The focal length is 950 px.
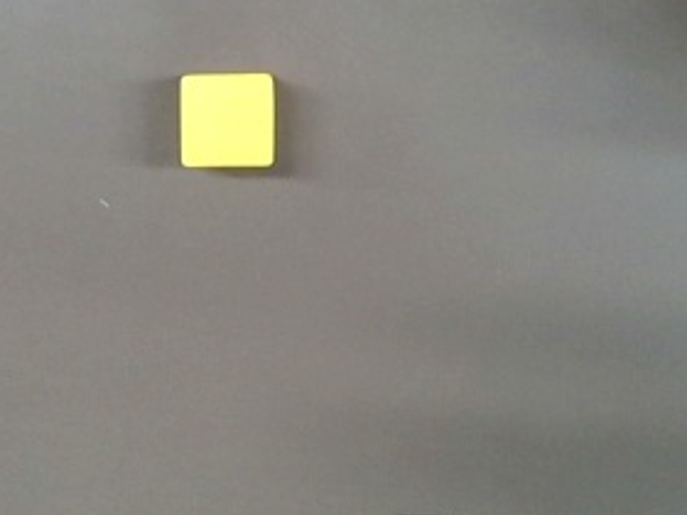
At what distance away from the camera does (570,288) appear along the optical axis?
58.6 cm

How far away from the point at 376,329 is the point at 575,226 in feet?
0.42

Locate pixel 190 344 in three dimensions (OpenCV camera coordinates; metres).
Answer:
(-0.093, 0.052, 0.573)

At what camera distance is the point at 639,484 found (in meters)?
0.61

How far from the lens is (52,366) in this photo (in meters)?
0.57

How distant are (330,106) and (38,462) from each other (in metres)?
0.28

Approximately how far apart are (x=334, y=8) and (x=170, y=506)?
1.046 ft

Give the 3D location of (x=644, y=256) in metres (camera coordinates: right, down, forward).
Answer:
(0.171, -0.002, 0.587)

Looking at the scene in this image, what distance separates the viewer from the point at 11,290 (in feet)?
1.82

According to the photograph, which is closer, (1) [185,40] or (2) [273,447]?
(1) [185,40]

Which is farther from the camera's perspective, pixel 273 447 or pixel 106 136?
pixel 273 447

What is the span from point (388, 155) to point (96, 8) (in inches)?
7.48

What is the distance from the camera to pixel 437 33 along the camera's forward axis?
0.55 metres

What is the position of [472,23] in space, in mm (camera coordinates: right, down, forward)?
(72, -134, 550)

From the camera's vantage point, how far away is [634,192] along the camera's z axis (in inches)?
22.77

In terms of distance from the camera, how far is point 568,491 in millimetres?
612

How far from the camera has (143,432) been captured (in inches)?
22.89

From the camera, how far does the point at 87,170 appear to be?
1.793ft

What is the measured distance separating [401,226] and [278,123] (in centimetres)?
9.4

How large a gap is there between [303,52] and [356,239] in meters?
0.11
